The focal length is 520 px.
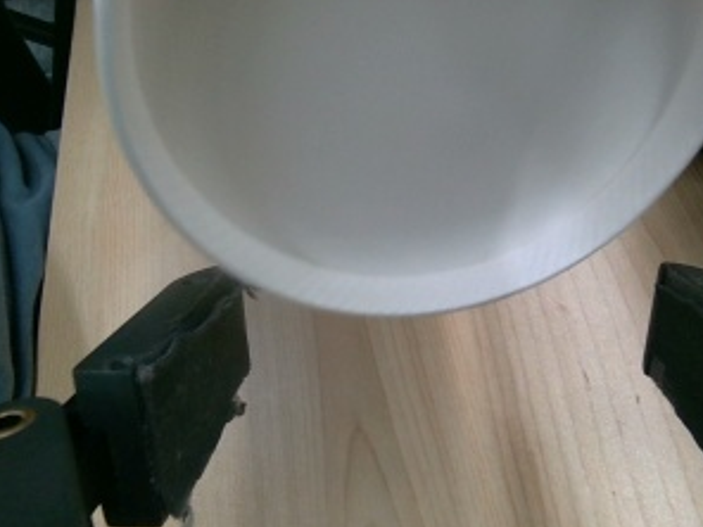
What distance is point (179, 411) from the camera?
71 millimetres

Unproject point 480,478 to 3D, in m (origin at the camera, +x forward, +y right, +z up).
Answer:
(0.162, 0.042, -0.069)

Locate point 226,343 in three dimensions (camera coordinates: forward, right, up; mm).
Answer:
(83, -19, -12)

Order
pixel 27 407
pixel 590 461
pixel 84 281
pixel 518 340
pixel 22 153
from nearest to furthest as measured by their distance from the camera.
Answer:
pixel 27 407
pixel 590 461
pixel 518 340
pixel 84 281
pixel 22 153

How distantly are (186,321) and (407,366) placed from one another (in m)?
0.12

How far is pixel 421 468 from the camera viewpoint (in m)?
0.17

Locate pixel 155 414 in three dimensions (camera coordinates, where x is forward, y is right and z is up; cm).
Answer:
(6.6, -2.4, -1.9)

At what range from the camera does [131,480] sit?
0.222 ft

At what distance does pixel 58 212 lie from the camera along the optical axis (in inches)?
9.96

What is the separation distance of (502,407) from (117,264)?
0.17 metres

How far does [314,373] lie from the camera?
0.625 feet

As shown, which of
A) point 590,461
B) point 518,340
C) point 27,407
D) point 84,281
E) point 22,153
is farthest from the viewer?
point 22,153

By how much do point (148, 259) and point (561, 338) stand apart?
6.72 inches

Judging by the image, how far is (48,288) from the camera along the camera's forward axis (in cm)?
23.5

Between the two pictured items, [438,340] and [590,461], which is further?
[438,340]

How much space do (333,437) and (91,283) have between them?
12.7cm

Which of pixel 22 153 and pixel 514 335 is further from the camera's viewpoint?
pixel 22 153

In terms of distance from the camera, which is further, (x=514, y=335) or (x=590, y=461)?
(x=514, y=335)

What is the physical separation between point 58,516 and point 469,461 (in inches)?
5.43

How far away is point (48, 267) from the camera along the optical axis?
0.788 ft

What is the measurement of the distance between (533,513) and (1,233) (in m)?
0.23

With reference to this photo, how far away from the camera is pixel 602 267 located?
0.18 meters

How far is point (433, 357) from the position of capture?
18.2cm
